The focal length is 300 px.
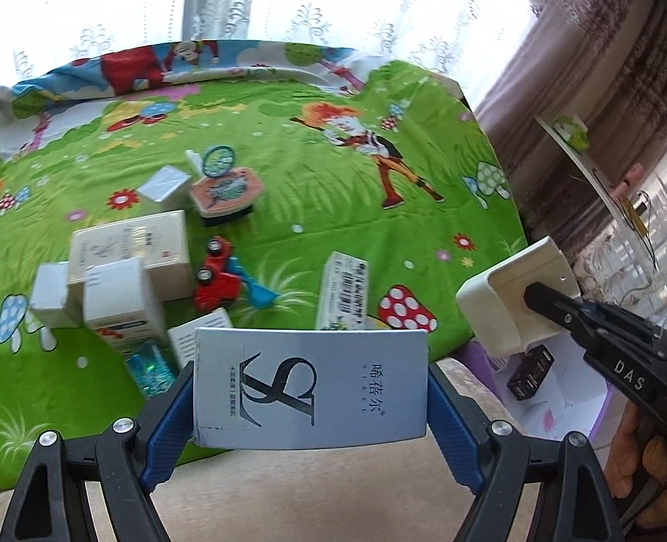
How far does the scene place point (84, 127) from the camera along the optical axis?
297 mm

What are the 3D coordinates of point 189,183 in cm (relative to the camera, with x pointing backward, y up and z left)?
(-24.4, 8.1, 13.0)

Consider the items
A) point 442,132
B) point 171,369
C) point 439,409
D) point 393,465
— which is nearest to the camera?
point 439,409

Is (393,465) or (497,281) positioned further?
(497,281)

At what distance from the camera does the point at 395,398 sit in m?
0.097

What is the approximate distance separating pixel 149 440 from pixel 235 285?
163 mm

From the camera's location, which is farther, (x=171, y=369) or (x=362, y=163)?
(x=362, y=163)

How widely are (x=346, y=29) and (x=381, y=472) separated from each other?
2.592 feet

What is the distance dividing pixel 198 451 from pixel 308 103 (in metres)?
0.507

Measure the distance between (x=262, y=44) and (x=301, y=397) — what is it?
65.4cm

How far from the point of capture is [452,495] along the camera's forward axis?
0.126 m

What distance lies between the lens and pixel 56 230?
20.8 cm

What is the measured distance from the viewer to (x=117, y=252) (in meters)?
0.172

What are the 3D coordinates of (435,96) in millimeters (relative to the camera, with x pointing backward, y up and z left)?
(-434, 301, -181)

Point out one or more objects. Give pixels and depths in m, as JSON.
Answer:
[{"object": "basketball toy", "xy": [225, 190], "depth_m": 0.256}, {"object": "cream holder", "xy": [516, 302], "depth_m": 0.175}, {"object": "barcode carton", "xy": [343, 287], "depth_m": 0.242}, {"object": "green cartoon bedspread", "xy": [341, 200], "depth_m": 0.334}, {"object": "red toy car", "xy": [215, 278], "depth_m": 0.205}, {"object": "pale blue box", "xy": [312, 387], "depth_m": 0.092}]

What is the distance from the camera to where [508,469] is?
52 mm

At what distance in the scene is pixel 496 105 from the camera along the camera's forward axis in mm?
781

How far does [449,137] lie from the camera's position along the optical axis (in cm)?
43.5
